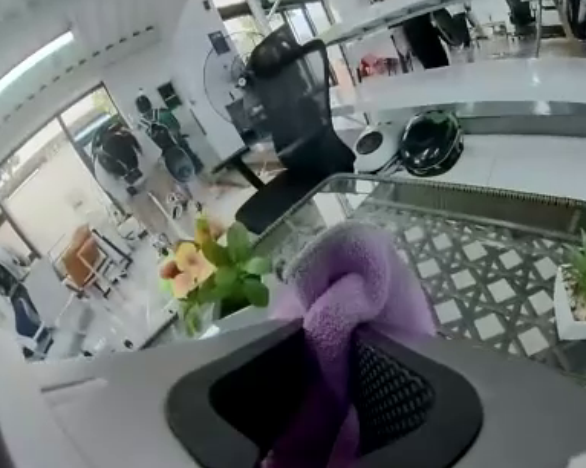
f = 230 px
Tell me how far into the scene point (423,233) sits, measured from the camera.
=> 0.284 meters or so.
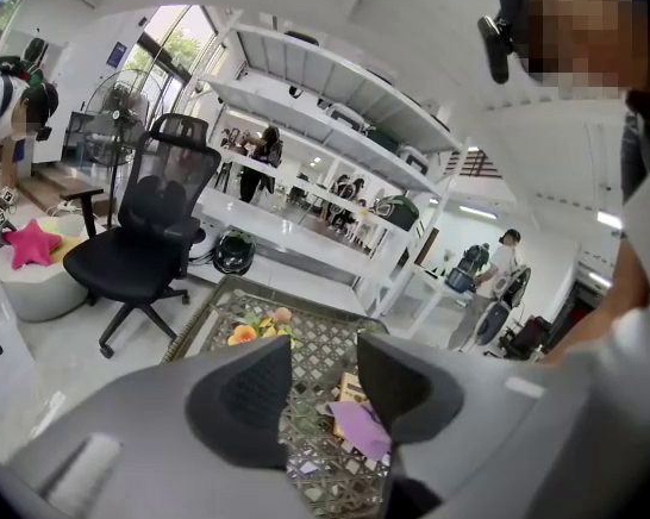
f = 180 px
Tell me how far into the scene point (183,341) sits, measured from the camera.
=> 0.291 meters or so.
